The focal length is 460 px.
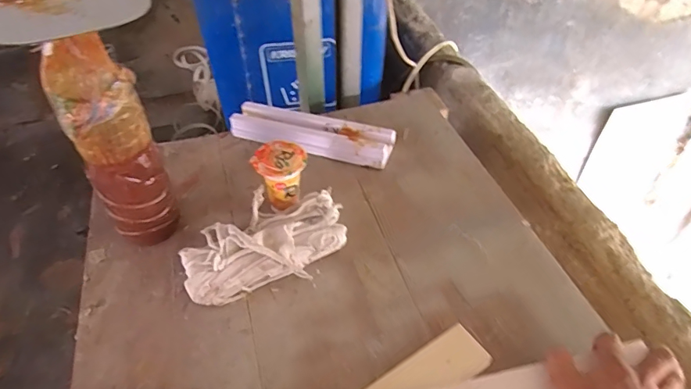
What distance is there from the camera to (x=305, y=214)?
2.062ft

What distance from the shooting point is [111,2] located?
0.438 m

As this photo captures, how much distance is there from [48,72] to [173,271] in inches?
10.78

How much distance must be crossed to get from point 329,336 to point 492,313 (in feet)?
0.656

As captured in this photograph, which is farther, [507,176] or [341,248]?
[507,176]

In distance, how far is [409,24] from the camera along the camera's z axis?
1.597 meters

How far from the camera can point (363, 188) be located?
0.708 metres

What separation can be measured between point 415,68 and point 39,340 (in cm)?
141.1

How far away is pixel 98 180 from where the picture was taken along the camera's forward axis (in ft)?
1.785

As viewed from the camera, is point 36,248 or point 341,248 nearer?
point 341,248

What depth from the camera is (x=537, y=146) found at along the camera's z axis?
1086 millimetres

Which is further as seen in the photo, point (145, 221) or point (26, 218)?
point (26, 218)

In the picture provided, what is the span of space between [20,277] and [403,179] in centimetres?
145.7

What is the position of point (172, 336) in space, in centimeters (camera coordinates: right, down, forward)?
(-20.5, 16.8, 54.6)

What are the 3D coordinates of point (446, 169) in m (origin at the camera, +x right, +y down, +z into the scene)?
(0.164, -0.041, 0.748)

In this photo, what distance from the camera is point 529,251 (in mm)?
629

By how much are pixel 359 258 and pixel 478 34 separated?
2350 millimetres

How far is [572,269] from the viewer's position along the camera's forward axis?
0.939 metres

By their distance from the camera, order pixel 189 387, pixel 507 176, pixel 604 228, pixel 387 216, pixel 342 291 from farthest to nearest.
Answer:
pixel 507 176
pixel 604 228
pixel 387 216
pixel 342 291
pixel 189 387

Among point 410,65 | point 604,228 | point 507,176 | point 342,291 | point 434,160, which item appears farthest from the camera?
point 410,65

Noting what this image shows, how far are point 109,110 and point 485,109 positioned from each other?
0.980 m

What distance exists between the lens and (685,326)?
2.576 feet

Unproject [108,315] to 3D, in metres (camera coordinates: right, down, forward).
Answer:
(-0.290, 0.148, 0.563)
